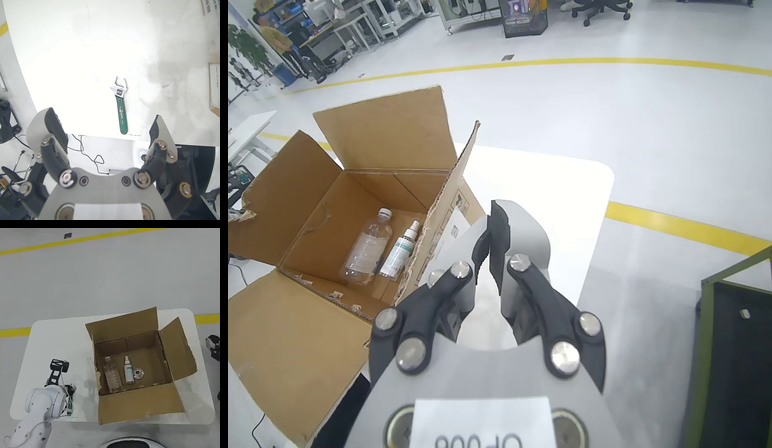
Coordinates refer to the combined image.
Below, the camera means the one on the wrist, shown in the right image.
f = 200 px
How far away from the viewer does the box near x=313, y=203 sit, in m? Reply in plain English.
The depth is 0.42 meters.
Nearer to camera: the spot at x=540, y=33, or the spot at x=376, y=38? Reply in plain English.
That's the spot at x=540, y=33.
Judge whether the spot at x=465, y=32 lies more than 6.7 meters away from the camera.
no
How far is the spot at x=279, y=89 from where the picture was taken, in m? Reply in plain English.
Around 4.22 meters.
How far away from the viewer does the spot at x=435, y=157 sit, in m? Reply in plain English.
The spot at x=435, y=157 sits about 0.32 meters away.
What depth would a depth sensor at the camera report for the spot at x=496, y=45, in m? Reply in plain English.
The camera is 2.44 meters from the spot at x=496, y=45.
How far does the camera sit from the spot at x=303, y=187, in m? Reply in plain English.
The depth is 0.39 meters.
